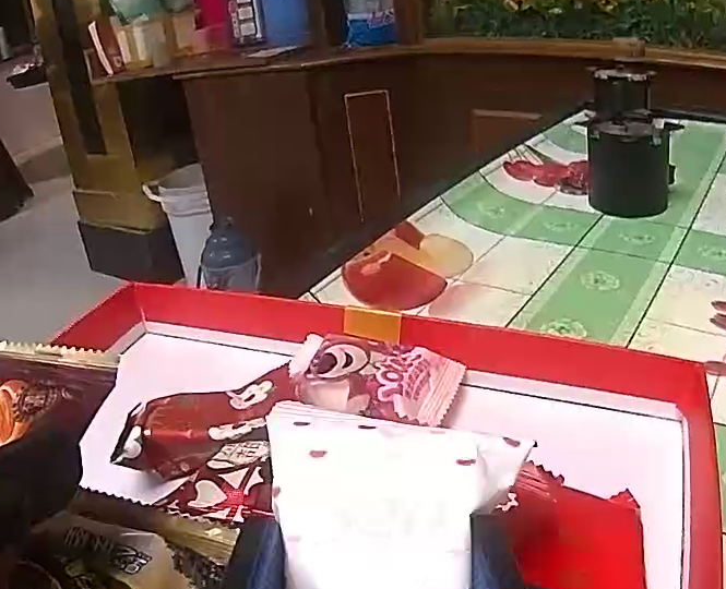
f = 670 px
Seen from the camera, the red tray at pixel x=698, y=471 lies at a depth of 19.8 cm.
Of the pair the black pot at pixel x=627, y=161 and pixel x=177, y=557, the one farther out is the black pot at pixel x=627, y=161.
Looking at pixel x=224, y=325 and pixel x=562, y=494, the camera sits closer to pixel x=562, y=494.
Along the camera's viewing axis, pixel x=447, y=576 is 10.1 cm out.
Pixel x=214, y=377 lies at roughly 28.6 cm from the camera.
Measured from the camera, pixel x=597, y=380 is 25.1 cm away.
